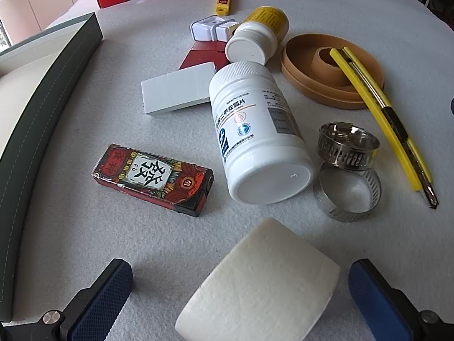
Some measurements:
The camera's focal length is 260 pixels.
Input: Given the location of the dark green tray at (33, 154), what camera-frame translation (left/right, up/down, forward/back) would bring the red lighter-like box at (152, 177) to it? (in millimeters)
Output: left by 95 / up by 17 / forward by 7
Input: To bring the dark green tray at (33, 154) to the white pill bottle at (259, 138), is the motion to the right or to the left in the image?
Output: right
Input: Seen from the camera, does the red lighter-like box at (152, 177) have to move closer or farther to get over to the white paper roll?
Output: closer
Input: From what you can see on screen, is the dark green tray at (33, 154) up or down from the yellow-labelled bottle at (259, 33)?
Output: down
